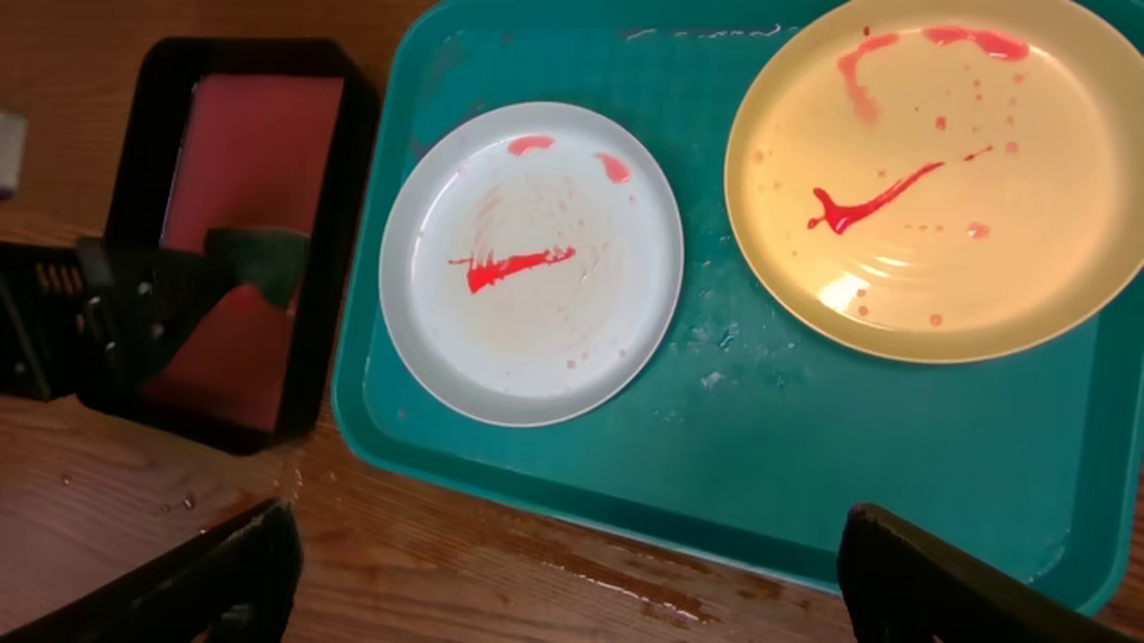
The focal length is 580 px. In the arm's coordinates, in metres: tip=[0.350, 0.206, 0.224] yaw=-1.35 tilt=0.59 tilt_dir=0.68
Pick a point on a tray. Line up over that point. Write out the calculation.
Tray: at (769, 427)
Where the gripper would land: (690, 423)
Error right in the picture ~ 0.041 m
Error up in the picture ~ -0.001 m
Picture right, in the arm's axes = (cos(yaw), sin(yaw)) = (cos(-1.35), sin(-1.35)) = (0.219, -0.976)
Picture up, in the arm's axes = (-sin(yaw), cos(yaw)) = (0.976, 0.219)
Move = error right * picture right + error up * picture up = 0.041 * (0.219, -0.976) + (-0.001) * (0.976, 0.219) = (0.008, -0.040) m
Target = tip + move = (0.350, 0.206) + (0.008, -0.040) = (0.358, 0.166) m
Distance to move = sqrt(0.008**2 + (-0.040)**2) = 0.041 m
Already lined up (within 0.02 m)? 0.041 >= 0.02, so no
